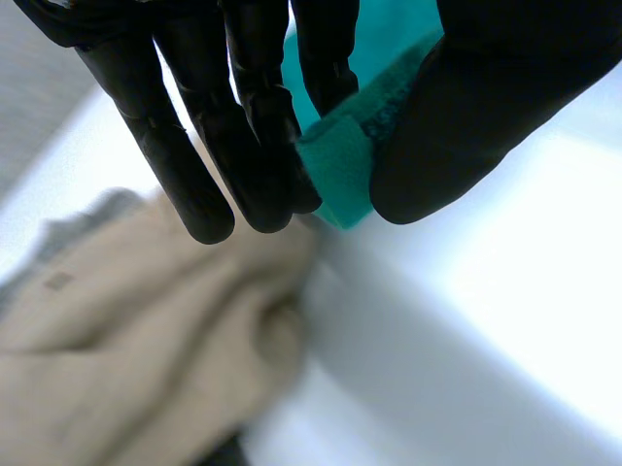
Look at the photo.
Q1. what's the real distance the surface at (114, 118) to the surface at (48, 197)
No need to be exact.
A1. 7 inches.

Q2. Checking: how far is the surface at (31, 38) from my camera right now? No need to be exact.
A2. 24 inches.

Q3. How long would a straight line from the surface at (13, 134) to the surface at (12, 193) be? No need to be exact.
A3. 5 inches.

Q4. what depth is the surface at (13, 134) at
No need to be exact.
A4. 27 inches.

